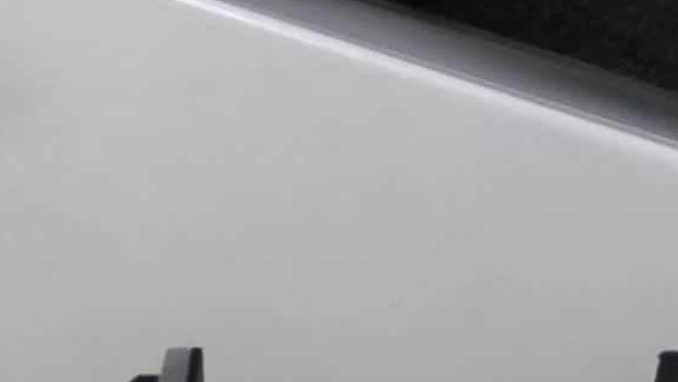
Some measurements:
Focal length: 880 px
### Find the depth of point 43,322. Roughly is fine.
12 in

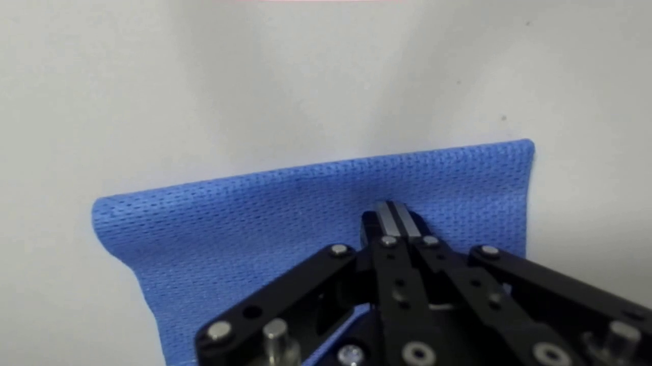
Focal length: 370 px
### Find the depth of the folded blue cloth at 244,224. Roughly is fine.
7 in

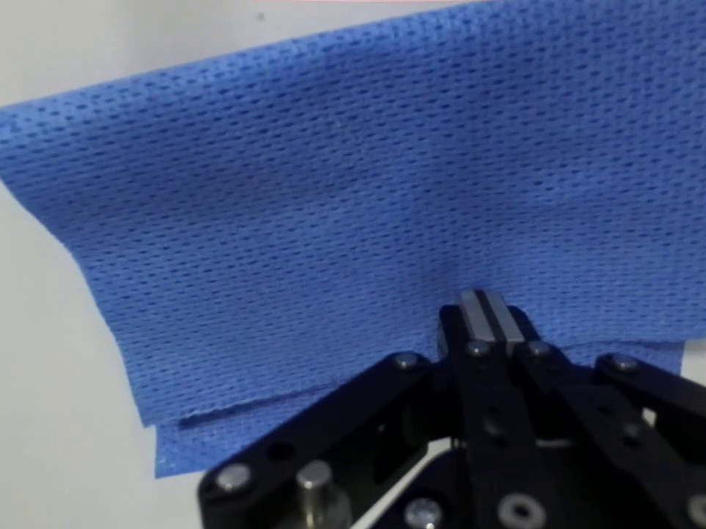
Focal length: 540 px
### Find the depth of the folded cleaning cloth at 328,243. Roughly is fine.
6 in

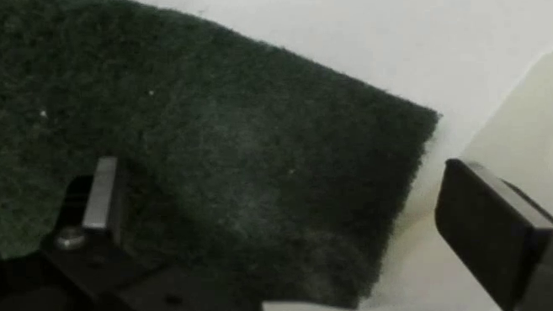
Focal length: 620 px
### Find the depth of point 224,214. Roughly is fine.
8 in

